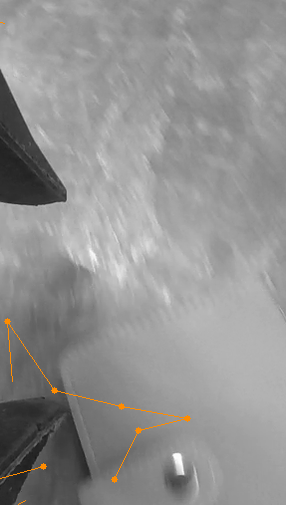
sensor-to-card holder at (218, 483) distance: 131 mm
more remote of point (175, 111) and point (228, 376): point (175, 111)
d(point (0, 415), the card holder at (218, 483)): 72 mm
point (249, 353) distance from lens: 150 mm
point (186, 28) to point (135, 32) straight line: 25 mm
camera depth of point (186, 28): 229 mm
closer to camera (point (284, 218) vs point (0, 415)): point (0, 415)
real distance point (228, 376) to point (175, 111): 121 mm
